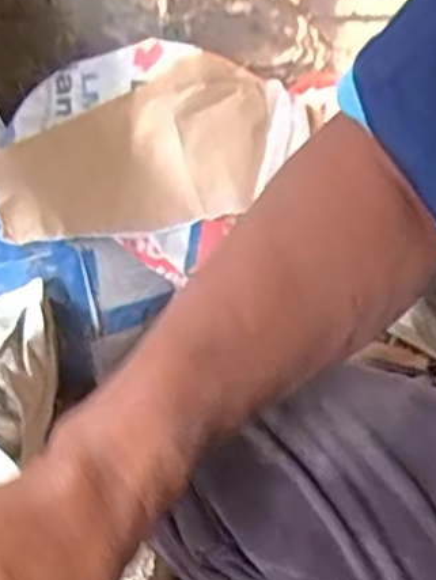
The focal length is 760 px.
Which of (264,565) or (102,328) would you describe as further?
(102,328)

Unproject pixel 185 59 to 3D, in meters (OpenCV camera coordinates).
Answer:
(-0.043, -0.259, 0.946)

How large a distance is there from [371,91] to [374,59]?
1.3 cm

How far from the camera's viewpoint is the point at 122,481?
0.855 ft

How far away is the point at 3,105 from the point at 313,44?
41.2 centimetres

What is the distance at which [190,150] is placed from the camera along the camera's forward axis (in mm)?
914

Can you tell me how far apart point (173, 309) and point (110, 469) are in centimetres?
8.4

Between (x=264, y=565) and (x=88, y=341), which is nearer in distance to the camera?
(x=264, y=565)

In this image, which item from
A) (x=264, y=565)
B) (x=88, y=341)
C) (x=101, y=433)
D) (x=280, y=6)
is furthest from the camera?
(x=280, y=6)

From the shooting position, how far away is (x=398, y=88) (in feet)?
1.081

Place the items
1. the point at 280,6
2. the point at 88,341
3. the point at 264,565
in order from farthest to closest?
the point at 280,6, the point at 88,341, the point at 264,565

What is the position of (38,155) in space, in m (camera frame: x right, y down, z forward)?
(-0.196, -0.141, 0.844)

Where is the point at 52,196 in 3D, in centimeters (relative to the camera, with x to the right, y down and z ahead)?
(-18.2, -9.9, 84.4)

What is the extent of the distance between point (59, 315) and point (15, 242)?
9.8 cm

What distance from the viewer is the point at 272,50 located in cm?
107.0

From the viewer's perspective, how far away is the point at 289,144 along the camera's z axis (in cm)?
95.2

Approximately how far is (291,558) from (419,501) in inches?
2.76

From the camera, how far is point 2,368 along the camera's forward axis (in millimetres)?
742

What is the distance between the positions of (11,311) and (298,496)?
549 millimetres

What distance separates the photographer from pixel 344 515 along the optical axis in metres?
0.379

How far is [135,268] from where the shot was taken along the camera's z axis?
37.55 inches

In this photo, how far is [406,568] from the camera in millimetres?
370

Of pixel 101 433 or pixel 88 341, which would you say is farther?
pixel 88 341
